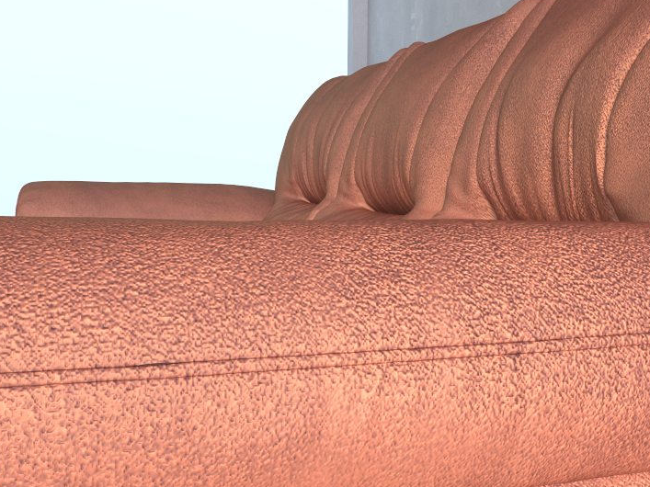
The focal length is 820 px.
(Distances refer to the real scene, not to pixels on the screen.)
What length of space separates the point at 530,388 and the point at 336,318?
102 mm

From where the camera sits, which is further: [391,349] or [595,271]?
[595,271]

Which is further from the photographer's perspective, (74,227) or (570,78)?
(570,78)

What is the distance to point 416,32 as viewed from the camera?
4.06 metres

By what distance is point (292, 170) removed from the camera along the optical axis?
7.17ft

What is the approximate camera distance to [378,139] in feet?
5.08

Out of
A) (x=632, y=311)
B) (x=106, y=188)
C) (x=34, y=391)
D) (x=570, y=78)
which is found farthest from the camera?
(x=106, y=188)

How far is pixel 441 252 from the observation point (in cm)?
41

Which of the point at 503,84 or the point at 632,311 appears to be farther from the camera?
the point at 503,84

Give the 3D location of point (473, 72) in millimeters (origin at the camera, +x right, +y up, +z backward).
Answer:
(234, 271, -1290)

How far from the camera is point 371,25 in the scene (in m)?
4.70

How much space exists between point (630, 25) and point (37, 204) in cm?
169

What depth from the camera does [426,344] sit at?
0.37 metres

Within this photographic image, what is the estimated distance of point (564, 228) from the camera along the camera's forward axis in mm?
450

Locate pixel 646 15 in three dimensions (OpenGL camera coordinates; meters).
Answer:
(0.34, 0.24, -0.86)

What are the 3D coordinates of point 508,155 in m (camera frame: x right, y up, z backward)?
(0.24, 0.12, -1.07)

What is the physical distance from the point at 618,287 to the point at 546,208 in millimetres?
615

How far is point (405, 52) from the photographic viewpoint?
174 centimetres

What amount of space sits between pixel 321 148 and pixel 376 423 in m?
1.60

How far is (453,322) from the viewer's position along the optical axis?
0.38m

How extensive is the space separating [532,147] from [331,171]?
2.77ft

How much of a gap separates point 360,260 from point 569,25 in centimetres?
76

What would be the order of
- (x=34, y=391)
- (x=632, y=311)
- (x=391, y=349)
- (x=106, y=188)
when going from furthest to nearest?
(x=106, y=188)
(x=632, y=311)
(x=391, y=349)
(x=34, y=391)
